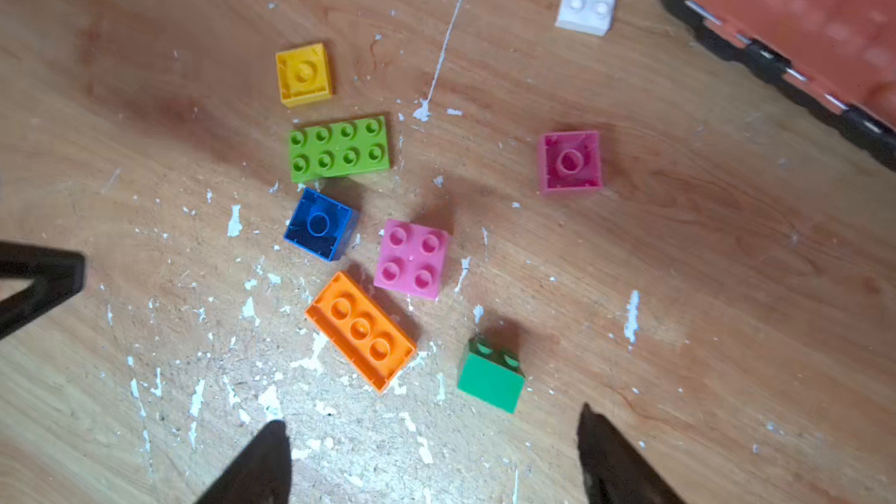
Sliding the yellow brick at 302,64 over to the magenta brick at 413,254 would move it in the image in this vertical direction: down.
Considering only the image's vertical axis, the way the yellow brick at 302,64 lies from the green brick at 339,149 is up.
With the camera unmoved, the horizontal direction the yellow brick at 302,64 must move in to be centred is right.
